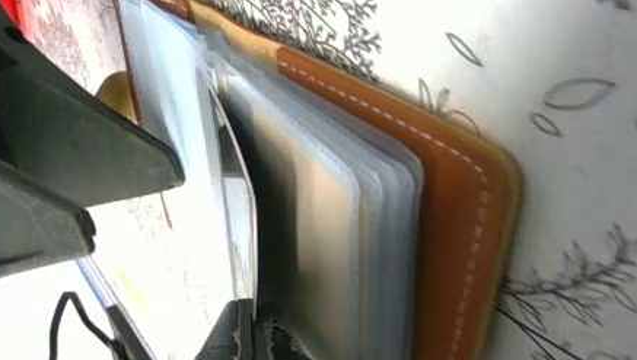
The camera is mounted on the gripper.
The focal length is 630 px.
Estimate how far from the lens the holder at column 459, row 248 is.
10.0 cm.
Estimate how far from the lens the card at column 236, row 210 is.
15.7 cm.
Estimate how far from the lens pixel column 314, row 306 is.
13.1 cm.
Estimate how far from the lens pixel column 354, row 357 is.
12.0 cm.
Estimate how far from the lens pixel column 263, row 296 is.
16.1 cm.
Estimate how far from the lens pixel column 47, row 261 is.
15.5 cm.
